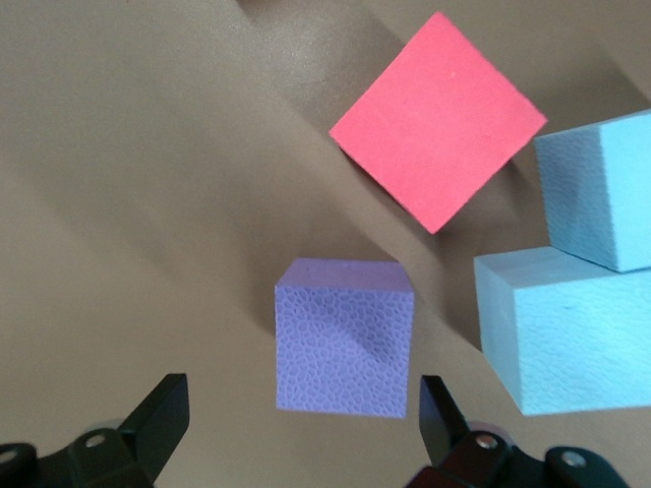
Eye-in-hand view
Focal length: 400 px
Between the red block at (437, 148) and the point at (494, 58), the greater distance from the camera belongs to the point at (494, 58).
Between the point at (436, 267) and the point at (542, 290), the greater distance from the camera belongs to the point at (436, 267).
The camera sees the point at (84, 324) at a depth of 25.1cm.
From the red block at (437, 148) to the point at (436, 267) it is 8.7cm.
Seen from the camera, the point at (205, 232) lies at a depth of 23.3cm.
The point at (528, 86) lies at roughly 20.3cm from the camera.
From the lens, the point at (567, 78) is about 20.1cm away.
